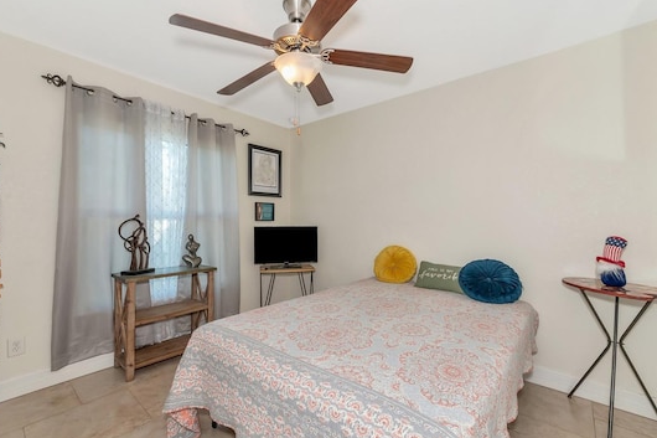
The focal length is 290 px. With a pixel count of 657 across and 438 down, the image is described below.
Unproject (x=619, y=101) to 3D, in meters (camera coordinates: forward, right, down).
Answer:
(2.03, 1.93, -0.77)

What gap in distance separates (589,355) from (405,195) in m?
1.85

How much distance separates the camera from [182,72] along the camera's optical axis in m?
2.53

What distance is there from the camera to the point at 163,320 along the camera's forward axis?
237 cm

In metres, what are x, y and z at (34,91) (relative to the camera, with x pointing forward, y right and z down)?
(2.07, -2.13, -0.92)

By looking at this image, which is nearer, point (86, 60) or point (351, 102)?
point (86, 60)

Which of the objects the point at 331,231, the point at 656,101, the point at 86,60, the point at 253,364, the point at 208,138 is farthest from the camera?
the point at 331,231

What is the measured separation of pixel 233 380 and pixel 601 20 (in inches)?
119

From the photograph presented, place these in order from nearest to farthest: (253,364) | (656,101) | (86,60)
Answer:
(253,364) → (656,101) → (86,60)

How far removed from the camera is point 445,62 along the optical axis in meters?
2.44

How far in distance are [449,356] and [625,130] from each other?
78.5 inches

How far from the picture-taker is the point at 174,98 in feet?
9.17

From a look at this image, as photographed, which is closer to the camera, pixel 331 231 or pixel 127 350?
pixel 127 350

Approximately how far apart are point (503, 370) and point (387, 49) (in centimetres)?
217

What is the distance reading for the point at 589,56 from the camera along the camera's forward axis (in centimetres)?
214

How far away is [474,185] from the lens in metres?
2.58

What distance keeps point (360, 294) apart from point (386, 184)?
130 cm

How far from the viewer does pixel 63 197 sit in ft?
6.90

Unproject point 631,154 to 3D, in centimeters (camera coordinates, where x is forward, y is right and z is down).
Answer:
(198, 197, -41)

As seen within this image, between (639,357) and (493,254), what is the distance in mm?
1040

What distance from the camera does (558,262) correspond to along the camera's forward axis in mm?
2190

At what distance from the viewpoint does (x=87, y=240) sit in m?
2.22

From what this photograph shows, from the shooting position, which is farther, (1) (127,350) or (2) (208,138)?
(2) (208,138)
